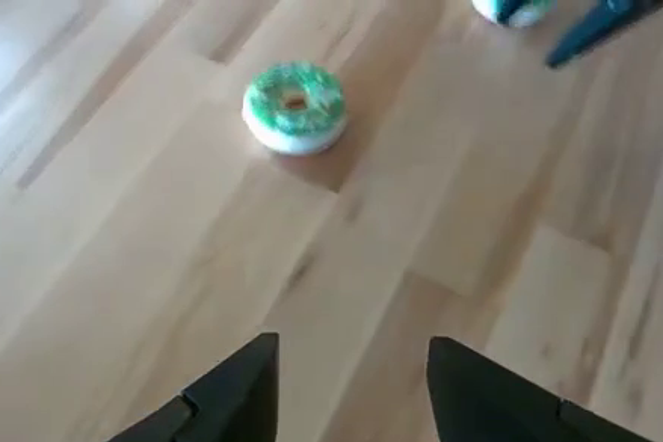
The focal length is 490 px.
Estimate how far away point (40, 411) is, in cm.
19.7
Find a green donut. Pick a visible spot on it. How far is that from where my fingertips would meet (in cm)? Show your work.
Where the fingertips would meet: at (364, 361), depth ≈ 11.0 cm
Green donut: at (293, 95), depth ≈ 23.6 cm
Ahead = object depth − fingertip depth = 23.6 − 11.0 = 12.6 cm
Right of the fingertips ≈ -2.2 cm
Down from the fingertips ≈ -10.7 cm
Total distance = √(ahead² + right² + down²) = √(12.6² + (-2.2)² + (-10.7)²) = 16.7 cm
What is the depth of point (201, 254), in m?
0.224
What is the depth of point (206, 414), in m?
0.068
